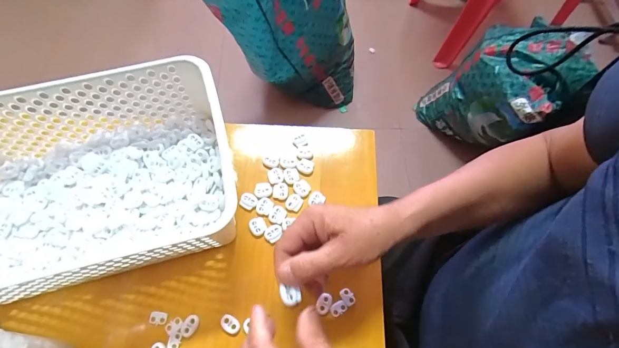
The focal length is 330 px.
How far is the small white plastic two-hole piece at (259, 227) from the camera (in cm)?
40.1
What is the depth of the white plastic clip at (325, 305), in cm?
36.9
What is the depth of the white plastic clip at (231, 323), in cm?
36.0
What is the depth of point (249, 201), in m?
0.412
